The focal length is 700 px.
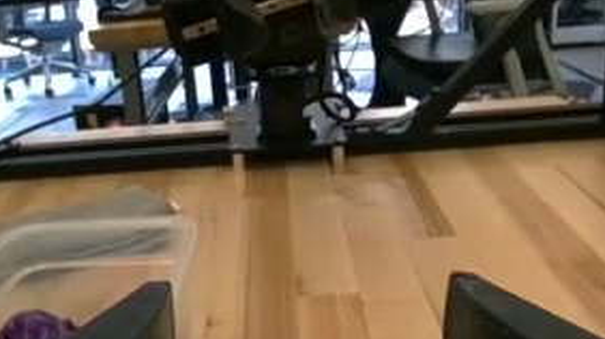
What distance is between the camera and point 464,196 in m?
0.646

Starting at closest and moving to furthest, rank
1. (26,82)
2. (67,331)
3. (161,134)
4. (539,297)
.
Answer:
(67,331), (539,297), (161,134), (26,82)

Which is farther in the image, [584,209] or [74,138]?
[74,138]

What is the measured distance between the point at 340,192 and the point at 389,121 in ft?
0.612

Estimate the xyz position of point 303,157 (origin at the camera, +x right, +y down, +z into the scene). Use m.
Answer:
(-0.001, -0.013, 0.767)

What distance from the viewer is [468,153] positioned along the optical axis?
29.81 inches

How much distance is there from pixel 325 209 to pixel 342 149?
134mm

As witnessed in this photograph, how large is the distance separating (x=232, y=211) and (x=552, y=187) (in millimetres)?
292

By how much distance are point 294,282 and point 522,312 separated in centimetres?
41.9

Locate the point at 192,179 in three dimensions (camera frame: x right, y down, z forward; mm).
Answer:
(-118, 10, 729)

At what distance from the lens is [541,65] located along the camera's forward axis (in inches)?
98.24

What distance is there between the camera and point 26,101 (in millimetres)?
4506

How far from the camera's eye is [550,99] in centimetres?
89.6

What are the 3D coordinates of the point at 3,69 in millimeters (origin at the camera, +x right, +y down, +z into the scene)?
(-2036, -678, 4565)

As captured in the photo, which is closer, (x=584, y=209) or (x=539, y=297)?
(x=539, y=297)

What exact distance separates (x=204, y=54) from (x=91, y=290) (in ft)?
0.715

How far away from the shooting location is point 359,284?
50.1cm

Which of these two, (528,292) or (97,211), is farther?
(97,211)

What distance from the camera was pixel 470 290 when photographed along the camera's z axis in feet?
0.332

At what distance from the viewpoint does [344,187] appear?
0.679 m

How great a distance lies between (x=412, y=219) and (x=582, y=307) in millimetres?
171

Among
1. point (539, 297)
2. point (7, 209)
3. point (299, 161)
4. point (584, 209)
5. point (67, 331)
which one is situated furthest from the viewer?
point (299, 161)

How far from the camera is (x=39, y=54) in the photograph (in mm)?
4510
